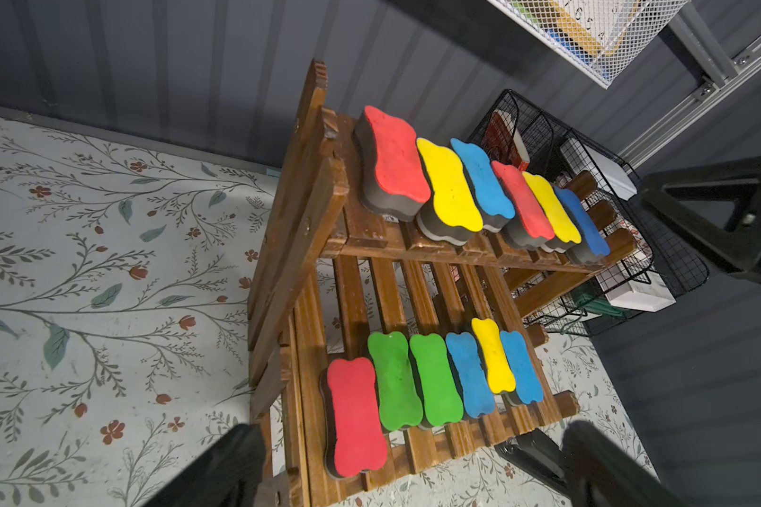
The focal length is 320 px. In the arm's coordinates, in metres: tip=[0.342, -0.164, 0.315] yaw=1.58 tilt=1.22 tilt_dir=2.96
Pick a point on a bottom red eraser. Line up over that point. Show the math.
Bottom red eraser: pixel (356, 450)
Where the gripper would land: (302, 491)
Error right in the picture ≈ 0.027 m
Error up in the picture ≈ 0.022 m
Picture right, in the arm's axes = (cos(yaw), sin(yaw)) = (cos(1.58), sin(1.58)) = (-0.009, 1.000)
Picture up, in the arm's axes = (-sin(yaw), cos(yaw)) = (-1.000, -0.009)
Move = error right · picture right + error up · picture up = 0.027 · (-0.009, 1.000) + 0.022 · (-1.000, -0.009) = (-0.022, 0.027) m
Goal = tip + move = (0.342, -0.164) + (-0.022, 0.027) = (0.320, -0.137) m
Length of the move = √((-0.022)² + 0.027²) = 0.035 m
Lined up already (within 0.02 m)? 0.035 ≥ 0.02, so no
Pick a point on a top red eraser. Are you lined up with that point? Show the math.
Top red eraser: pixel (400, 173)
Where the gripper would land: (302, 491)
Error right in the picture ≈ -0.003 m
Error up in the picture ≈ 0.128 m
Picture right, in the arm's axes = (cos(yaw), sin(yaw)) = (cos(1.58), sin(1.58)) = (-0.009, 1.000)
Picture up, in the arm's axes = (-sin(yaw), cos(yaw)) = (-1.000, -0.009)
Move = error right · picture right + error up · picture up = -0.003 · (-0.009, 1.000) + 0.128 · (-1.000, -0.009) = (-0.128, -0.004) m
Goal = tip + move = (0.342, -0.164) + (-0.128, -0.004) = (0.214, -0.168) m
Length of the move = √((-0.128)² + (-0.004)²) = 0.128 m
Lined up (within 0.02 m)? 0.128 ≥ 0.02, so no
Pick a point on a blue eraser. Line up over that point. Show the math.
Blue eraser: pixel (479, 403)
Where the gripper would land: (302, 491)
Error right in the picture ≈ 0.136 m
Error up in the picture ≈ 0.066 m
Picture right, in the arm's axes = (cos(yaw), sin(yaw)) = (cos(1.58), sin(1.58)) = (-0.009, 1.000)
Picture up, in the arm's axes = (-sin(yaw), cos(yaw)) = (-1.000, -0.009)
Move = error right · picture right + error up · picture up = 0.136 · (-0.009, 1.000) + 0.066 · (-1.000, -0.009) = (-0.067, 0.135) m
Goal = tip + move = (0.342, -0.164) + (-0.067, 0.135) = (0.275, -0.029) m
Length of the move = √((-0.067)² + 0.135²) = 0.151 m
Lined up already (within 0.02 m)? 0.151 ≥ 0.02, so no
